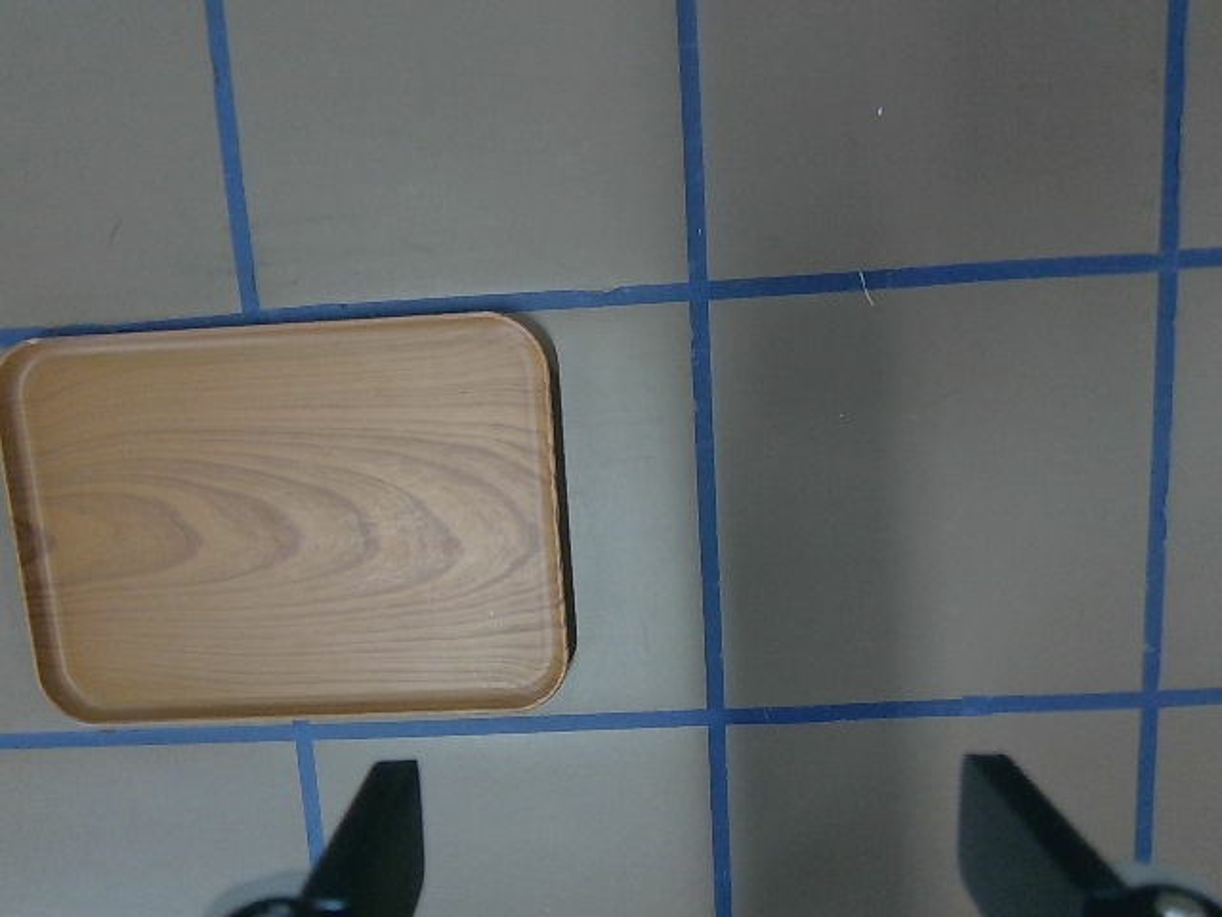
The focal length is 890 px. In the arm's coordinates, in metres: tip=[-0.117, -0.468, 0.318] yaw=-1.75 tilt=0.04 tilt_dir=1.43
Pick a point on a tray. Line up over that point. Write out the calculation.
Tray: at (277, 520)
Spot straight below the gripper: (667, 496)
Error right in the picture ≈ -0.221 m
Error up in the picture ≈ -0.011 m
Picture right, in the arm's axes = (cos(yaw), sin(yaw)) = (cos(-1.75), sin(-1.75)) = (-0.178, -0.984)
Picture up, in the arm's axes = (-sin(yaw), cos(yaw)) = (0.984, -0.178)
Move = error right × picture right + error up × picture up = -0.221 × (-0.178, -0.984) + (-0.011) × (0.984, -0.178) = (0.029, 0.219) m
Target = tip + move = (-0.117, -0.468) + (0.029, 0.219) = (-0.088, -0.249) m
Distance to move = √(0.029² + 0.219²) = 0.221 m
Already lined up (within 0.02 m)? 0.221 ≥ 0.02, so no
